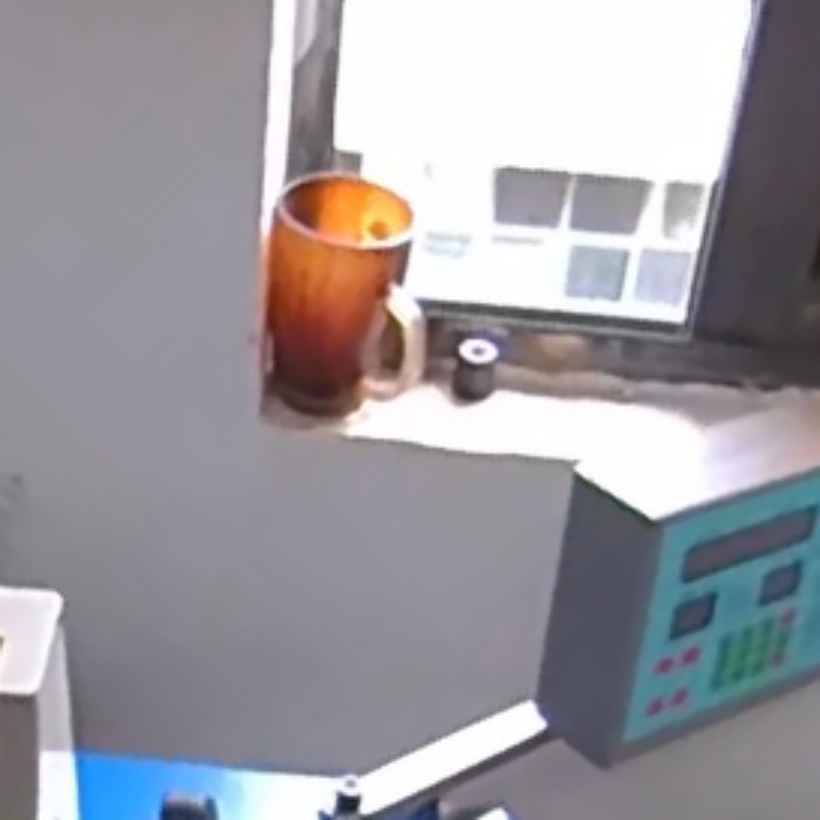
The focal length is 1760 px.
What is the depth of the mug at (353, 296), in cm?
101.8
